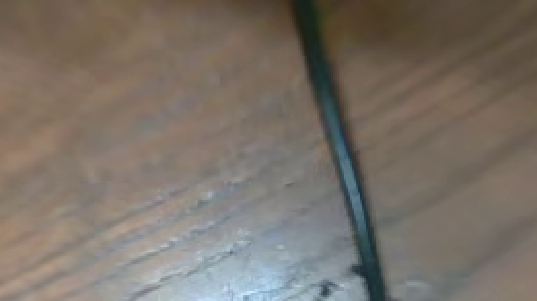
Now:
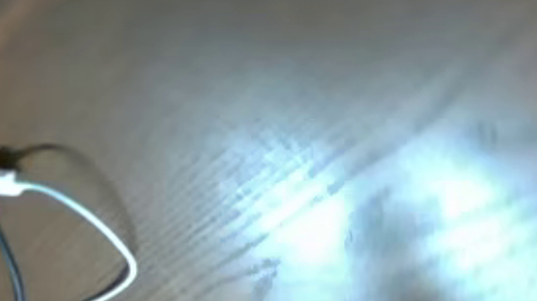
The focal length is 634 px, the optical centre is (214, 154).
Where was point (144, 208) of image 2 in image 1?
out of view
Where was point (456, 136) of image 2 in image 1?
out of view
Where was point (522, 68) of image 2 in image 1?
out of view
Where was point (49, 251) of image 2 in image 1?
out of view
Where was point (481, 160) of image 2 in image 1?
out of view
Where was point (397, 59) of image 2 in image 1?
out of view
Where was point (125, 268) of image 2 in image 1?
out of view
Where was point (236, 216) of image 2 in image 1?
out of view
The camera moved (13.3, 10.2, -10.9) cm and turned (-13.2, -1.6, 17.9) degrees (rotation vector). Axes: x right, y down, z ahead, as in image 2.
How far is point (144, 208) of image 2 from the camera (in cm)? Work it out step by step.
In image 1: out of view, so can't triangulate
Estimated depth ~ 33.7 cm
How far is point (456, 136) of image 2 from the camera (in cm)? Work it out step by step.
In image 1: out of view, so can't triangulate
Estimated depth ~ 31.1 cm
